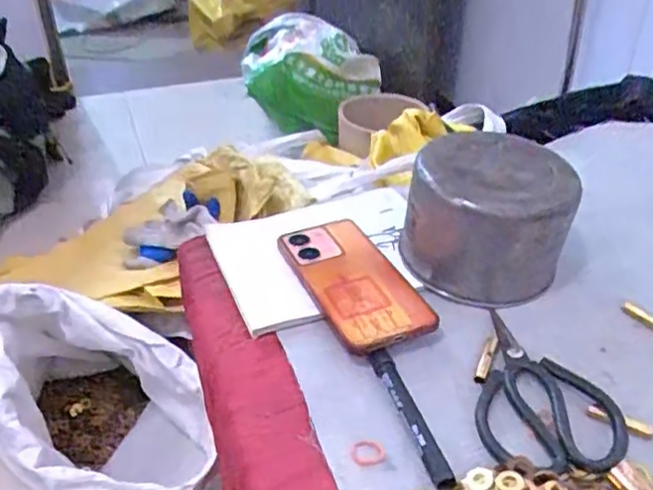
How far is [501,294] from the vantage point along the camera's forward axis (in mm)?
510

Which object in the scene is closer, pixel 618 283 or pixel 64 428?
pixel 618 283

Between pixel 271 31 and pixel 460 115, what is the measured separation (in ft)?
1.97

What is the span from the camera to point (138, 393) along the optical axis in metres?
0.93

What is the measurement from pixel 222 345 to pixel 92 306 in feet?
0.99

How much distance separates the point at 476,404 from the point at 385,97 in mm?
1012

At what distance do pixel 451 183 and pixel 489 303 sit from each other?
104mm

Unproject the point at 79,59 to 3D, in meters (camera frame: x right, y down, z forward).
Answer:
(-0.567, -0.428, 1.489)

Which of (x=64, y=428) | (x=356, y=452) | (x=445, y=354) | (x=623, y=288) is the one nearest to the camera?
(x=356, y=452)

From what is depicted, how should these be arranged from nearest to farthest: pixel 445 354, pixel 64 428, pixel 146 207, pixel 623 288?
1. pixel 445 354
2. pixel 623 288
3. pixel 64 428
4. pixel 146 207

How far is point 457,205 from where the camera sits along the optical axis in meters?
0.48

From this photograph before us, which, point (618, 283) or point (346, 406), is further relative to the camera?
point (618, 283)

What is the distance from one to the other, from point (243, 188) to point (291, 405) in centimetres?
67.7

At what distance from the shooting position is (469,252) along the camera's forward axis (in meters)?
0.50

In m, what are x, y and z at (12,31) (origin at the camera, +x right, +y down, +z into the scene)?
(-0.535, -0.364, 1.104)

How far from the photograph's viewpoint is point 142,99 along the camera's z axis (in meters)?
1.43

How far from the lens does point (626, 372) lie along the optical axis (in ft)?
1.56

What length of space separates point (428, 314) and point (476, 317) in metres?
0.04

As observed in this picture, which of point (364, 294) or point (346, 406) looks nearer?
point (346, 406)

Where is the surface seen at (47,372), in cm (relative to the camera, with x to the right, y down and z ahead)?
(-39.7, 18.1, 92.1)

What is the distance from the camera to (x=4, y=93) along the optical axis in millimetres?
986

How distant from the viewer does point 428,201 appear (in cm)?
50.6

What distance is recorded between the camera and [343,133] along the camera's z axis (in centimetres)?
142.0
